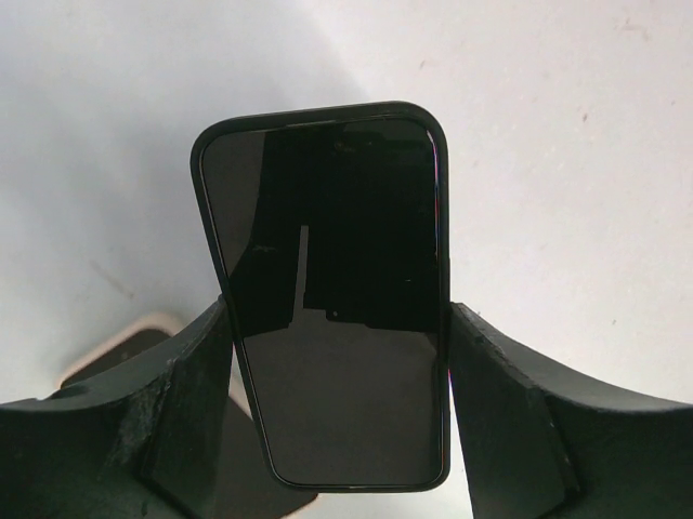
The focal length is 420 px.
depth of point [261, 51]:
0.172 metres
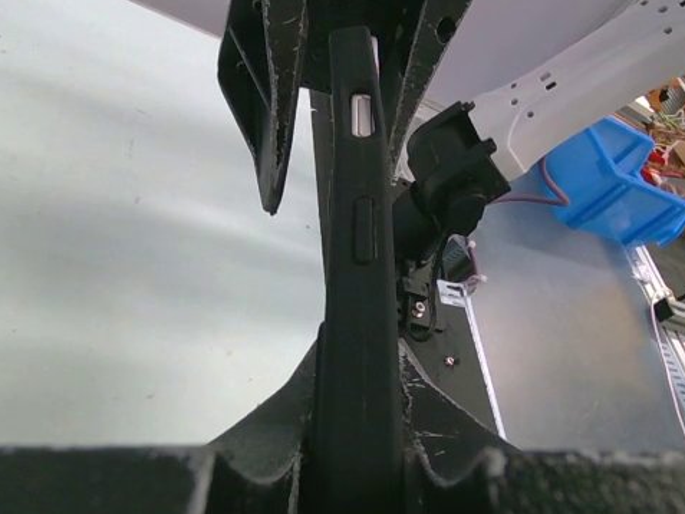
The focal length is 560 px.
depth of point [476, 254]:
0.638 metres
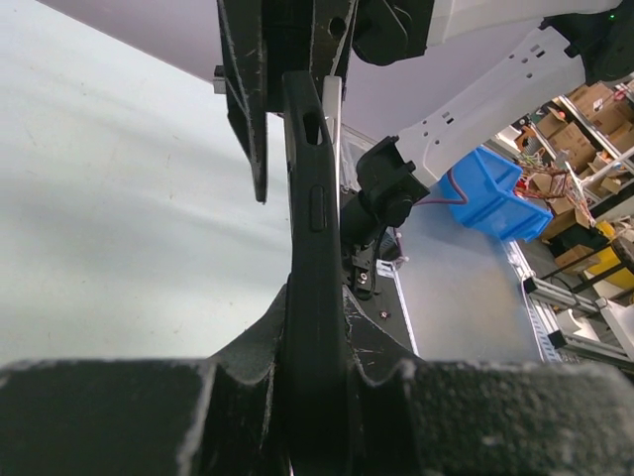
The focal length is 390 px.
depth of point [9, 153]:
0.351 metres
